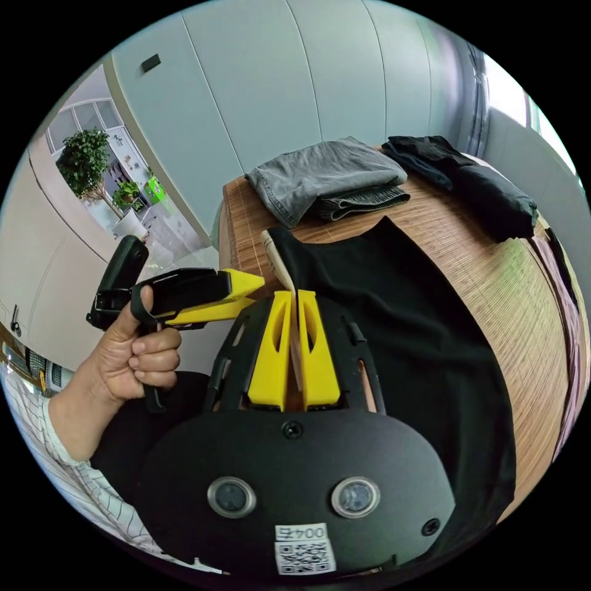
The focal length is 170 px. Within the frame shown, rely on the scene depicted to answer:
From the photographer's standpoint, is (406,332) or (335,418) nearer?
(335,418)

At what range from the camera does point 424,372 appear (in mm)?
185

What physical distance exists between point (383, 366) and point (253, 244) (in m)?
0.341

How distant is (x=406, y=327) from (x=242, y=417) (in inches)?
9.70

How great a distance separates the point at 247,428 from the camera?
45 millimetres

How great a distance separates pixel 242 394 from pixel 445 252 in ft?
1.417

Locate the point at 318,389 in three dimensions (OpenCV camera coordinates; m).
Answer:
(0.009, 0.035, 0.062)

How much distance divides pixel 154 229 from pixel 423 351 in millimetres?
3727

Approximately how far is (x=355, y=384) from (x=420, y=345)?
0.210m

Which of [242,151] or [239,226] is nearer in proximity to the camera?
[239,226]

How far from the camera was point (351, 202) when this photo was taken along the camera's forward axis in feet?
1.002

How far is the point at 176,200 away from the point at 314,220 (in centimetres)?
130.5

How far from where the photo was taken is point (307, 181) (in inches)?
15.04

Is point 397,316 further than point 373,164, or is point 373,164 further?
point 373,164

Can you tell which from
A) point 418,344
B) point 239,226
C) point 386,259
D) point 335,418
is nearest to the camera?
point 335,418

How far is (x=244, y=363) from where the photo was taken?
71 mm

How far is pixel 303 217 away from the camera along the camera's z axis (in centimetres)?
37.6

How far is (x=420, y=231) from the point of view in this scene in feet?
1.027

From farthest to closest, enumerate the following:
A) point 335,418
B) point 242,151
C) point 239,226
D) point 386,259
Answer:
point 242,151 > point 239,226 > point 386,259 > point 335,418

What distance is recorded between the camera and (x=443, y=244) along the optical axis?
288mm

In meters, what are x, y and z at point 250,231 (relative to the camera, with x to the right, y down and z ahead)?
(-0.108, -0.162, 0.385)

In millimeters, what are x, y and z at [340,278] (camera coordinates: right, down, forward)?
(72, -34, 271)

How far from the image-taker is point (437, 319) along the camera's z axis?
0.212 m
